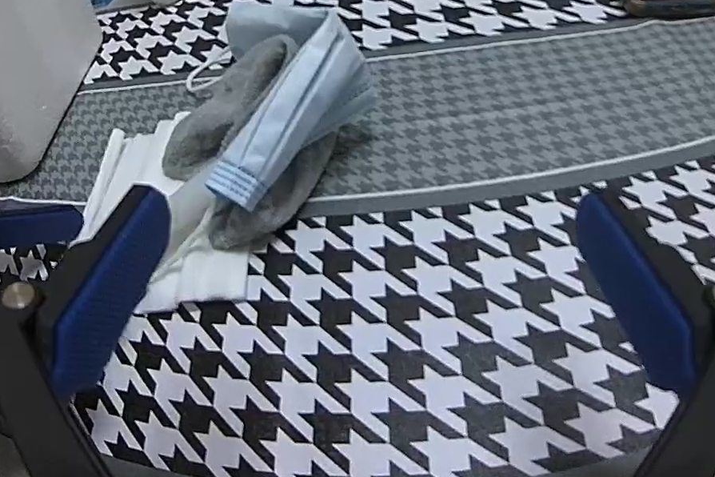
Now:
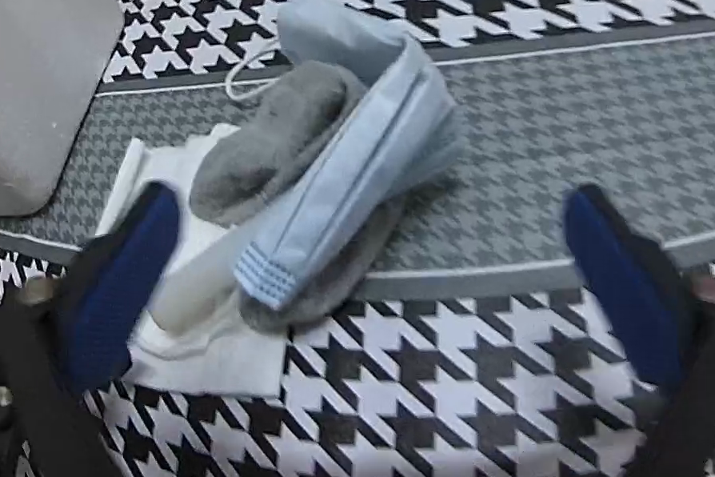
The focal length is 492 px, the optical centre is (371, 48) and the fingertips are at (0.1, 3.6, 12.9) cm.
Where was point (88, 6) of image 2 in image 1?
[76, 19]
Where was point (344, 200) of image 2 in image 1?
[291, 119]
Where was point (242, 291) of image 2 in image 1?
[216, 201]
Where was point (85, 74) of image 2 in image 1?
[71, 74]
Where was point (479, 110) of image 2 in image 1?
[391, 89]
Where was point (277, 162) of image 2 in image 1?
[233, 117]
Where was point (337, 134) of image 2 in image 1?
[281, 78]
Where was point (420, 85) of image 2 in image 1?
[339, 41]
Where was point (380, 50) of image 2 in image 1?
[309, 22]
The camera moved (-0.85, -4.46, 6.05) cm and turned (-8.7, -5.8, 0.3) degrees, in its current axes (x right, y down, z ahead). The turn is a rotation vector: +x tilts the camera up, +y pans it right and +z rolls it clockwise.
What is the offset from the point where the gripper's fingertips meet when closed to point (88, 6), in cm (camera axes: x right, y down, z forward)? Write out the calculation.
Same point in image 1: (76, 19)
Lens distortion: significant, but it mostly cancels in the depth
Corrected for the turn = (76, 19) rotated by (8.7, 5.8, -0.3) degrees = (135, -52)
Shift in y = -52 - 6 = -58 px
Pixels from centre = -52 - 48 = -100 px
Depth = (focal length × move down - pixels from centre × move ahead) / shift = (492 × (-4.46) - (-100) × 6.05) / (-58) = (-2194.32 - (-605)) / (-58) = -1589.32 / (-58) = 27.4 cm
Right of the camera ≈ -17.9 cm
Down from the camera ≈ -2.7 cm
Offset = (right, down, depth) - fingertips = (-17.9, -2.7, 27.4) - (0.1, 3.6, 12.9) = (-18.0, -6.3, 14.5) cm
Is that point where the fingertips would close? no
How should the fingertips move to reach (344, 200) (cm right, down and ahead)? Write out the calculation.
Same point in image 1: (291, 119)
Lens distortion: small
Corrected for the turn = (291, 119) rotated by (8.7, 5.8, -0.3) degrees = (342, 44)
Shift in y = 44 - 200 = -156 px
Pixels from centre = 44 - 48 = -4 px
Depth = (focal length × move down - pixels from centre × move ahead) / shift = (492 × (-4.46) - (-4) × 6.05) / (-156) = (-2194.32 - (-24.2)) / (-156) = -2170.12 / (-156) = 13.9 cm
Right of the camera ≈ -0.8 cm
Down from the camera ≈ 4.5 cm
Offset = (right, down, depth) - fingertips = (-0.8, 4.5, 13.9) - (0.1, 3.6, 12.9) = (-0.9, 0.9, 1.0) cm
Is that point where the fingertips would close? maybe
